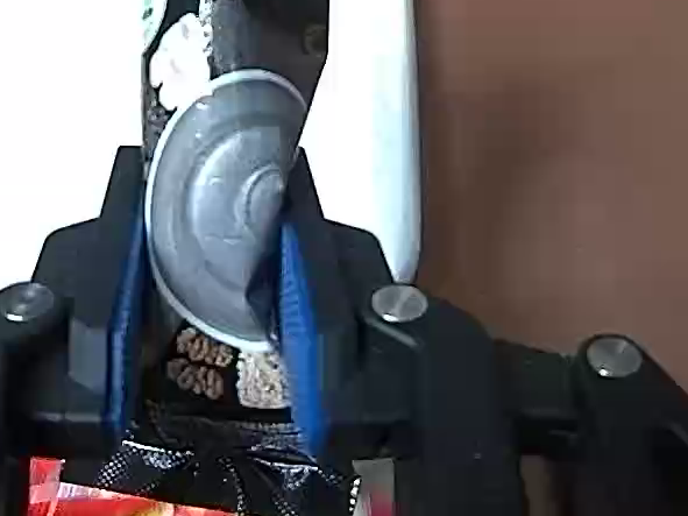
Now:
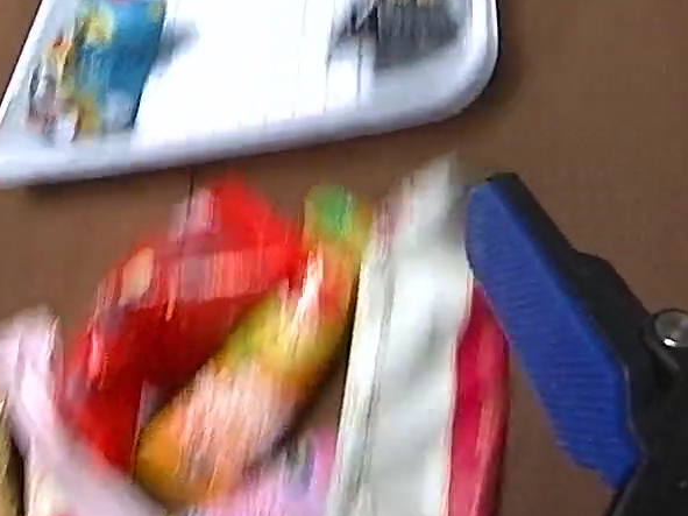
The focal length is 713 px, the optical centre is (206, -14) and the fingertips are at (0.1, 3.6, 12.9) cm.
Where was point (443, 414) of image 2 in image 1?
out of view
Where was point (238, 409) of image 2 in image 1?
out of view
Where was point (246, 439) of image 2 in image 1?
out of view
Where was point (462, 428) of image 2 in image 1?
out of view
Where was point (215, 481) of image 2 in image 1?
out of view
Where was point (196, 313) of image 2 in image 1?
[79, 511]
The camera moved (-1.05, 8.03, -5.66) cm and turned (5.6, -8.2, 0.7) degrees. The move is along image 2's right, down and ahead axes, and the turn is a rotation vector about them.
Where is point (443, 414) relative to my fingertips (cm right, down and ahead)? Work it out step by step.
In image 1: out of view, so can't triangulate
Depth by eye ~ 17.2 cm
Right of the camera ~ 6.9 cm
Down from the camera ~ 12.4 cm
Offset = (right, down, depth) - fingertips = (6.9, 12.4, 17.2) - (0.1, 3.6, 12.9) = (6.8, 8.8, 4.3) cm
If I closed now, would that point be between the fingertips? no
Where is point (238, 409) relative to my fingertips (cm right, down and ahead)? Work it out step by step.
In image 1: out of view, so can't triangulate
Depth by eye ~ 21.2 cm
Right of the camera ~ 1.1 cm
Down from the camera ~ 14.4 cm
Offset = (right, down, depth) - fingertips = (1.1, 14.4, 21.2) - (0.1, 3.6, 12.9) = (1.0, 10.8, 8.3) cm
If I closed now, would that point be between the fingertips? no
